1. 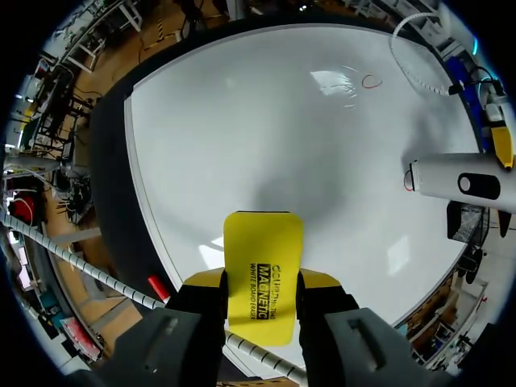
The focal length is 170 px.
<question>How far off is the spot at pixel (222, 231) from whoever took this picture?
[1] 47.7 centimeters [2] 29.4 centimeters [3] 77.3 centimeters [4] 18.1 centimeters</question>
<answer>4</answer>
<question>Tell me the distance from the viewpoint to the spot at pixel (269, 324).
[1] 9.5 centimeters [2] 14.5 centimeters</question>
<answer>1</answer>
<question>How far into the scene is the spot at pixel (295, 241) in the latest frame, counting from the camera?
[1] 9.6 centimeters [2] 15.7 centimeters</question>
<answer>1</answer>
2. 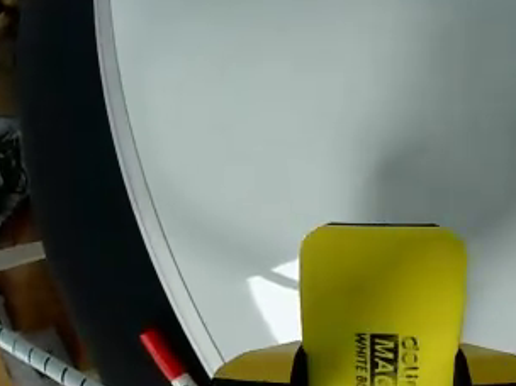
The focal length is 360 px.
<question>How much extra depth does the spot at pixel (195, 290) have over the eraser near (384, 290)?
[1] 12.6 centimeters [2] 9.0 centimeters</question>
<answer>1</answer>
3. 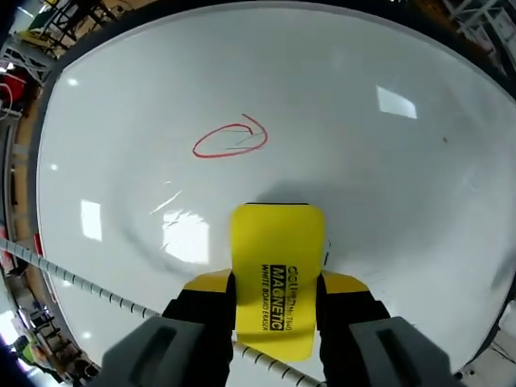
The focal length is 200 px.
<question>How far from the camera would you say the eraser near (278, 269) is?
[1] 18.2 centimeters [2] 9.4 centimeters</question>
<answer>2</answer>
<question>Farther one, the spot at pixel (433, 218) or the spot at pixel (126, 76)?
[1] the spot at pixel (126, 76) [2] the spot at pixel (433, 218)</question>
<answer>1</answer>
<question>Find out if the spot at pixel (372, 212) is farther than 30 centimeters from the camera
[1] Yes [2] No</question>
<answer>2</answer>
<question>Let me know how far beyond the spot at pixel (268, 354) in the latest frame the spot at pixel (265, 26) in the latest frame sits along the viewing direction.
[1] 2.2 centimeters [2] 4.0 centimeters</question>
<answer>2</answer>
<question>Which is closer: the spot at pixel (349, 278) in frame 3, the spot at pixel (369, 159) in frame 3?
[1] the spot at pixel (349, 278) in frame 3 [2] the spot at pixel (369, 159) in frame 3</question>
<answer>1</answer>
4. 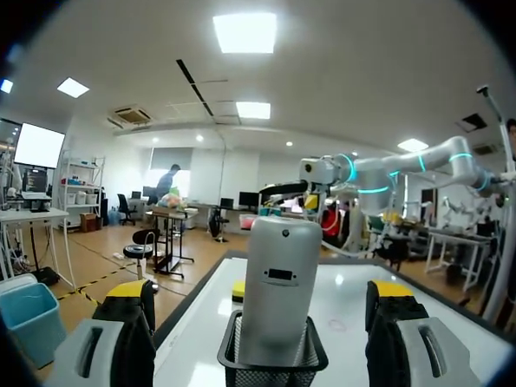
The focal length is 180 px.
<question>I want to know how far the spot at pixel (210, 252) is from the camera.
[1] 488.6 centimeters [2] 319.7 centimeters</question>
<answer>2</answer>
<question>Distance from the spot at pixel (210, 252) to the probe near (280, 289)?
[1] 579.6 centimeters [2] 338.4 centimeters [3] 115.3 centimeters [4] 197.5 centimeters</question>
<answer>2</answer>
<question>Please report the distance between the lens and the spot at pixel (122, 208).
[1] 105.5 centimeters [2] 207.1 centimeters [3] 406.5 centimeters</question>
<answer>3</answer>
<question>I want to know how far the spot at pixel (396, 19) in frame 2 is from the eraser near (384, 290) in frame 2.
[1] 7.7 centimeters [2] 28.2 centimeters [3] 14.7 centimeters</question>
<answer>3</answer>
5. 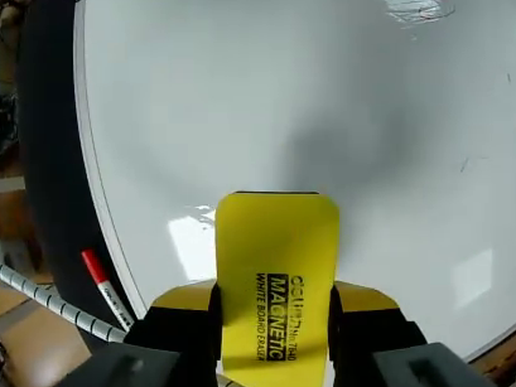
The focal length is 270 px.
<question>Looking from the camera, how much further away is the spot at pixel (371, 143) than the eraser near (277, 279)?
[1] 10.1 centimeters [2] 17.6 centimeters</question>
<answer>1</answer>
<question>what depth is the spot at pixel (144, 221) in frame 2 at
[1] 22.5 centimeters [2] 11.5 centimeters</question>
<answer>1</answer>
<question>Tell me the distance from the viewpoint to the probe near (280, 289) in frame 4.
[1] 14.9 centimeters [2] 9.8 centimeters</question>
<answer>2</answer>
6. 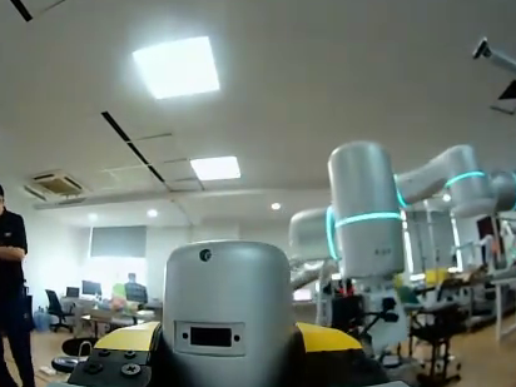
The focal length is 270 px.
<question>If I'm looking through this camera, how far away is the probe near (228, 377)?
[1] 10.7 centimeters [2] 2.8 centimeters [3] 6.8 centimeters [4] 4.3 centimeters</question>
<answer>3</answer>
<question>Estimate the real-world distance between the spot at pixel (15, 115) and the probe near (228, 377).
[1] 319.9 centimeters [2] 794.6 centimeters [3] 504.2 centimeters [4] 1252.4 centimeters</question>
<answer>1</answer>
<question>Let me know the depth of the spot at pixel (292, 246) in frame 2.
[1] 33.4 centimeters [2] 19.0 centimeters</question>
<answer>2</answer>
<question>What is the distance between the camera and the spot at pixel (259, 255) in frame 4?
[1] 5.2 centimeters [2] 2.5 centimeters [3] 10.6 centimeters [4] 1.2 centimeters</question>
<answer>3</answer>
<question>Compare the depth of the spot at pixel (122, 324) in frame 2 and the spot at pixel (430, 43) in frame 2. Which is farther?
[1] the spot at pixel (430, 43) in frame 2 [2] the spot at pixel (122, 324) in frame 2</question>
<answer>2</answer>
